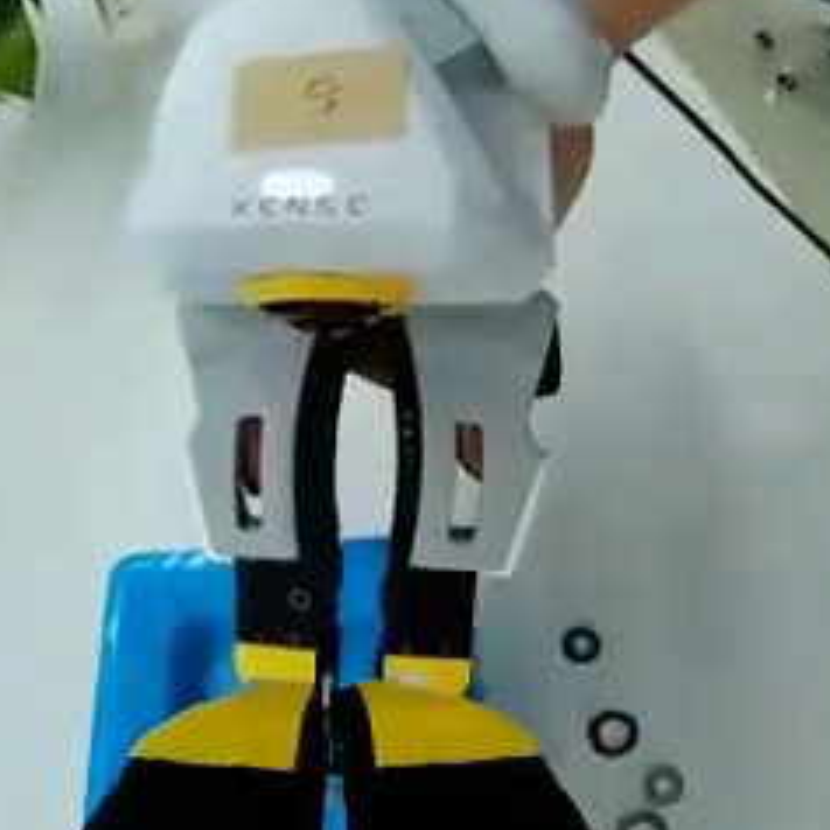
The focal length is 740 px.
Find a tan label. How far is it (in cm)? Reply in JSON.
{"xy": [341, 92], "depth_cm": 9.8}
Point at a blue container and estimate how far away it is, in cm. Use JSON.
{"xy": [169, 600], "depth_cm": 25.5}
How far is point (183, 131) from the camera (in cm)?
10.3
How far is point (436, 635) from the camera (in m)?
0.157
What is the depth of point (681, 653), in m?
0.238
